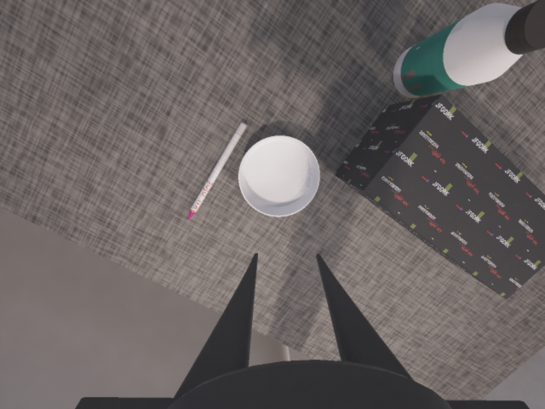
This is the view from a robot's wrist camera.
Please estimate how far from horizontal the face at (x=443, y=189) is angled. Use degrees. 0
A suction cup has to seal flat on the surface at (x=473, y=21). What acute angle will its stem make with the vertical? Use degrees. 61
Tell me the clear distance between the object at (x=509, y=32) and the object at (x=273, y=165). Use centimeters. 12.7
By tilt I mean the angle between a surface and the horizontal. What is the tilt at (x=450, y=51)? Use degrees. 90
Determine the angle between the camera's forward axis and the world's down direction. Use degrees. 17
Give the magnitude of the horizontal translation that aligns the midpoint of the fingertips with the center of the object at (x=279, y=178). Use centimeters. 2.2
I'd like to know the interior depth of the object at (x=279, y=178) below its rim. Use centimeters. 1.9
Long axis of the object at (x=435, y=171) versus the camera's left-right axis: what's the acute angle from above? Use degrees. 35
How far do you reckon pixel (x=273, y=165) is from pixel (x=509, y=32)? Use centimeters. 22.2
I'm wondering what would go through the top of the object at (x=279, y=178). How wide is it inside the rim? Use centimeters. 9.6
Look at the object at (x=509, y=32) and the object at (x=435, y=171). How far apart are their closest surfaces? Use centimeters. 2.0
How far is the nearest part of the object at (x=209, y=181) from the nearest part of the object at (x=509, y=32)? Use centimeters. 18.4
